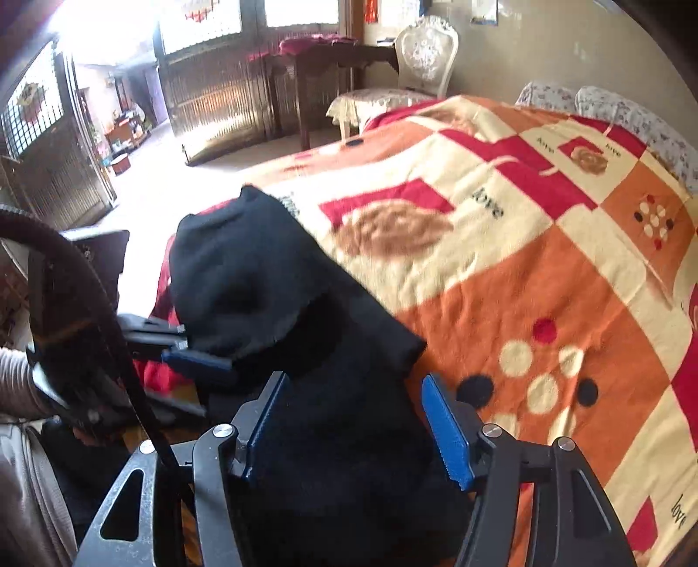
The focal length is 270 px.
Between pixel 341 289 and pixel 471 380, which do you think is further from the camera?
pixel 341 289

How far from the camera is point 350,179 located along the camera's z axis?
1.174 ft

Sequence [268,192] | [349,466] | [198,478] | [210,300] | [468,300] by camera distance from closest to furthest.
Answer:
[198,478] → [349,466] → [210,300] → [468,300] → [268,192]

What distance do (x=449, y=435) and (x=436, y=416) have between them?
0.56 inches

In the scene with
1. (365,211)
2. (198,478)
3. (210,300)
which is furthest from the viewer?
(365,211)

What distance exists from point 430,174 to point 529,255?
19.2 centimetres

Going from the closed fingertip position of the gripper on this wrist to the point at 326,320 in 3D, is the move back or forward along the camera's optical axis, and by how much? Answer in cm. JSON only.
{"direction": "forward", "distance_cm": 5.7}

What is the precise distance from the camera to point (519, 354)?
0.191 m

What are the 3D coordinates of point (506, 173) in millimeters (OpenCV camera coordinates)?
(223, -196, 304)

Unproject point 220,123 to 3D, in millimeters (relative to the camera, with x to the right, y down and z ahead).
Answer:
(-926, -1320, 1402)

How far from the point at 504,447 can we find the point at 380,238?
242 mm

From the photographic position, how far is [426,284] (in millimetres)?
238

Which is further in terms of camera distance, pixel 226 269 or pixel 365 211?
pixel 365 211

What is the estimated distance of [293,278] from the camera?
20.4 centimetres

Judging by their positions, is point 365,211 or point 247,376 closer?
point 247,376

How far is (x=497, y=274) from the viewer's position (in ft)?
0.789

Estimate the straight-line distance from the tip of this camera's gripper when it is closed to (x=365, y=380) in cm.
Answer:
3.5

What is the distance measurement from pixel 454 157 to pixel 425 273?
250mm

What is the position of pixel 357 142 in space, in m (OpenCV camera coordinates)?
(0.011, -0.315, 0.438)

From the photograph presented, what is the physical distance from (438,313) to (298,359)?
12.1 cm

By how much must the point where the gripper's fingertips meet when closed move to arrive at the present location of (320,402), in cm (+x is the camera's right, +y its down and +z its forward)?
(-1.9, 1.9, 2.4)

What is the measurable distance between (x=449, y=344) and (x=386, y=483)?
116 mm

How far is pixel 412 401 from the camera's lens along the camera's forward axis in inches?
6.95

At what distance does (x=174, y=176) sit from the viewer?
4.604 ft

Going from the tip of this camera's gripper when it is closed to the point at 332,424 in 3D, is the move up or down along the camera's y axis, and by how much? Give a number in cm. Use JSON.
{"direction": "down", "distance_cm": 2.9}

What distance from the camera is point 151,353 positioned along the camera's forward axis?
0.505 feet

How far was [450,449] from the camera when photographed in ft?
0.235
